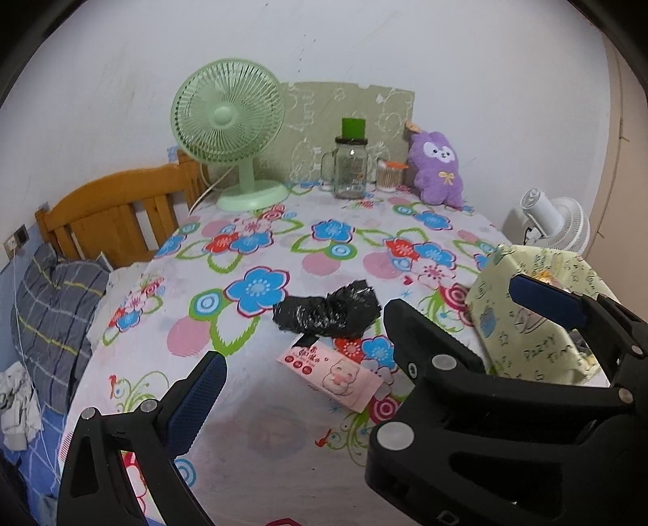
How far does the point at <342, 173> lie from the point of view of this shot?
50.7 cm
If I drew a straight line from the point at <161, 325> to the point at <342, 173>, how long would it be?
45.2 cm
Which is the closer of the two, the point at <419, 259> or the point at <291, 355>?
the point at <291, 355>
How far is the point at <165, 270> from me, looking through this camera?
33.8 cm
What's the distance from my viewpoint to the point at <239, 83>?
30.1 cm
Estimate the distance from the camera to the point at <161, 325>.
25.3 cm
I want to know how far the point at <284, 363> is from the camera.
21.9 cm
